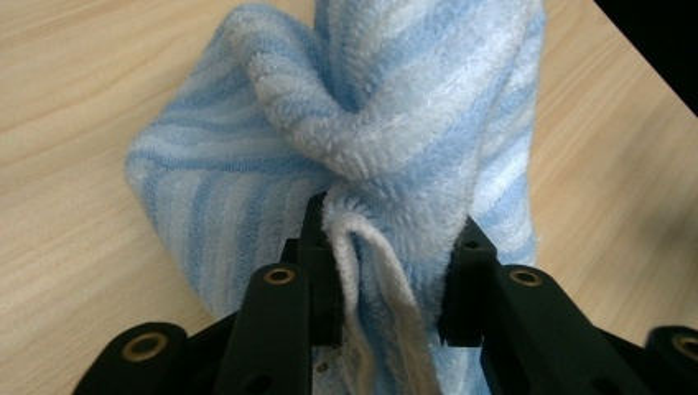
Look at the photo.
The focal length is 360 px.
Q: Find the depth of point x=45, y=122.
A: 15.0 centimetres
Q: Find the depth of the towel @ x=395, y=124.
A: 7.2 centimetres
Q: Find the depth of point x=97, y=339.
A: 13.2 centimetres
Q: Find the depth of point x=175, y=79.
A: 17.2 centimetres
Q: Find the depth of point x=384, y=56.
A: 7.6 centimetres
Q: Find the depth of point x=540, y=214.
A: 21.3 centimetres
